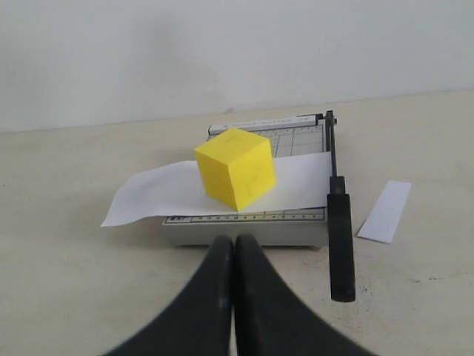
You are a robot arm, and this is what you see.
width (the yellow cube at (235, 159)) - 8.8 centimeters
